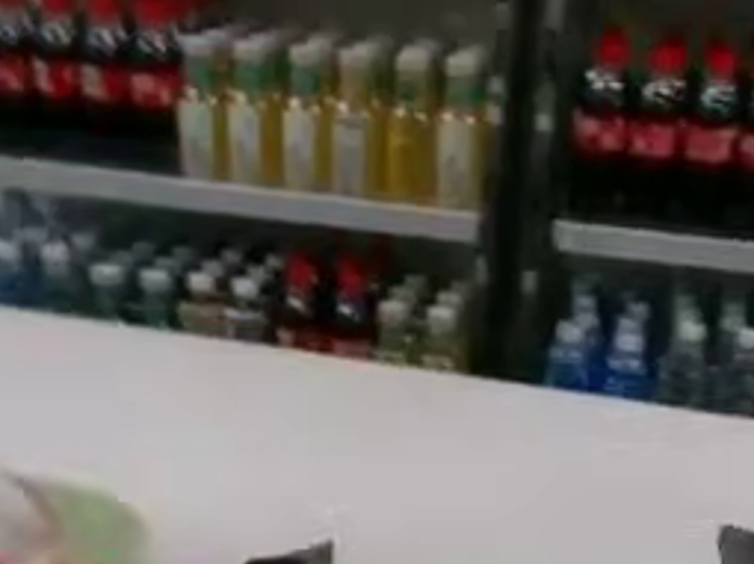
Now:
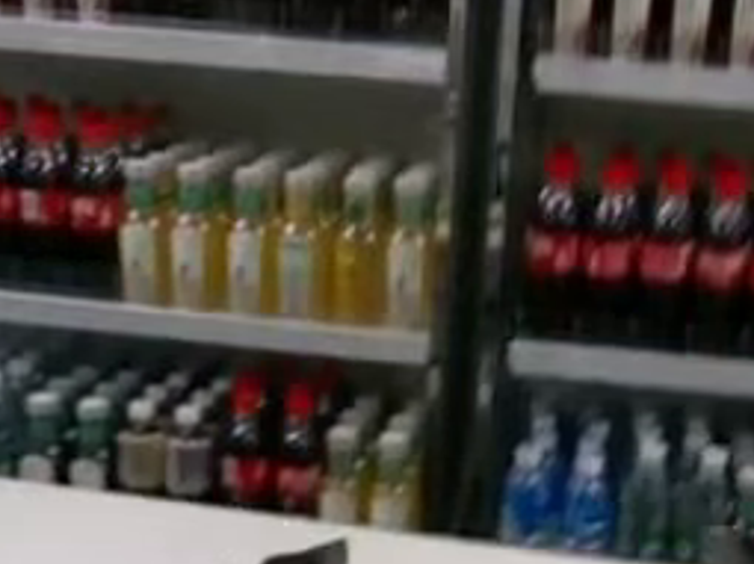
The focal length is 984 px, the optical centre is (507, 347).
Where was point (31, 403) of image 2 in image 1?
[95, 274]
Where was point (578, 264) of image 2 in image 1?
[623, 146]
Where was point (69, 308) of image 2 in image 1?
[131, 183]
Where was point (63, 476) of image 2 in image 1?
hidden
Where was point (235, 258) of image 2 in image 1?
[289, 136]
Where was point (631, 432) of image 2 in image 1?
[669, 312]
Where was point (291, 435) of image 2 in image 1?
[343, 308]
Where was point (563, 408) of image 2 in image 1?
[604, 289]
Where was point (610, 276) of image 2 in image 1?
[655, 159]
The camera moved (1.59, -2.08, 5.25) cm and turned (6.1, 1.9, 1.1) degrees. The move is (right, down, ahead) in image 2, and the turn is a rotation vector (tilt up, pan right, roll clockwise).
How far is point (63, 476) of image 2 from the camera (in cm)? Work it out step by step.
In image 1: hidden, so can't triangulate
Depth ≈ 140.0 cm
